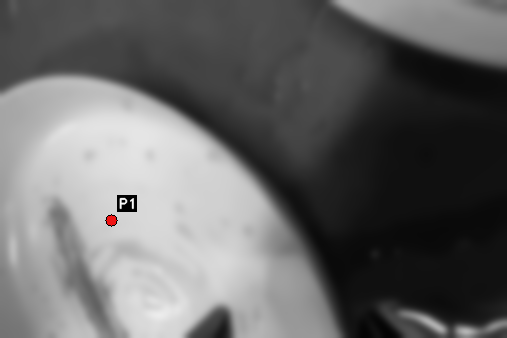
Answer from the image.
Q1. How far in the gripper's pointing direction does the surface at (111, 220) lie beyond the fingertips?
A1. 5 centimetres along the approach axis.

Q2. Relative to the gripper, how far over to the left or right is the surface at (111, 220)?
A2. Just about 7 centimetres left.

